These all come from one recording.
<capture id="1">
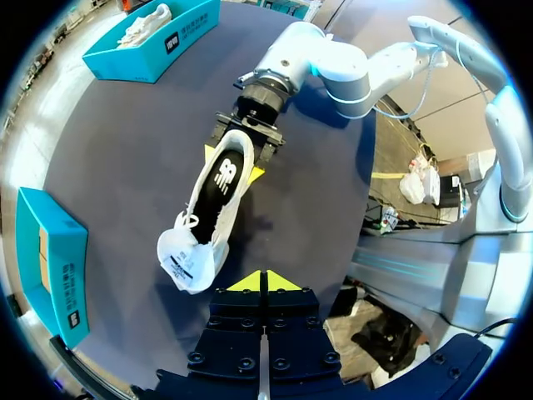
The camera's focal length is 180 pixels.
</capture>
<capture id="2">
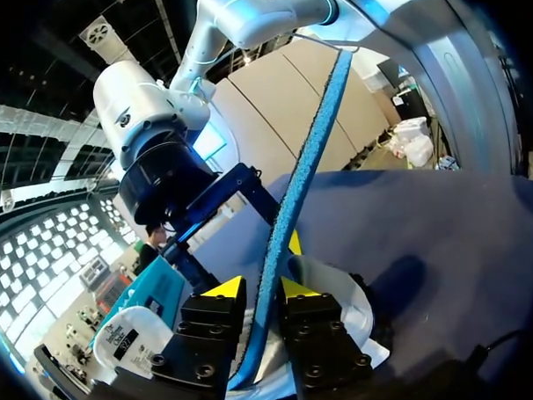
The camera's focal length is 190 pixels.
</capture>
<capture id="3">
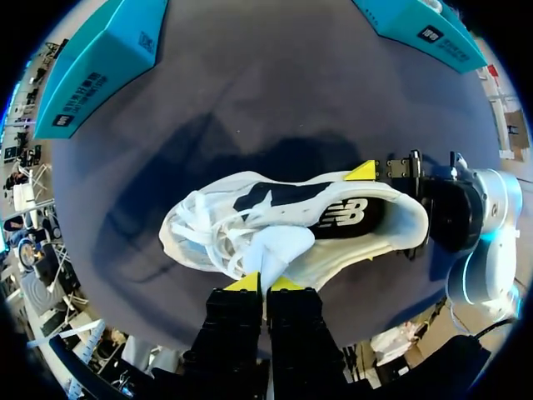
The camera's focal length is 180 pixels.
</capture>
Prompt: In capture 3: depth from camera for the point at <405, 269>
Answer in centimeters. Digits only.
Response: 23.4

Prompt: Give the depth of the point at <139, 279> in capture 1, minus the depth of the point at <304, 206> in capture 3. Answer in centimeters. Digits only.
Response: 16.9

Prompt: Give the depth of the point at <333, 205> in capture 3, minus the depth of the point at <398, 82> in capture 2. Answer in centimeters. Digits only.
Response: -131.5

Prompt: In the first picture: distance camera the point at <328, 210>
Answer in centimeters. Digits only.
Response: 38.7

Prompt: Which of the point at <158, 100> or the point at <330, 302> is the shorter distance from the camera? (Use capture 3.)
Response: point at <158, 100>

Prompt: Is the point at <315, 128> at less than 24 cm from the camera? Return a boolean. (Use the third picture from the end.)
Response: false

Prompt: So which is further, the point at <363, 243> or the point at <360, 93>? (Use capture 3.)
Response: point at <360, 93>

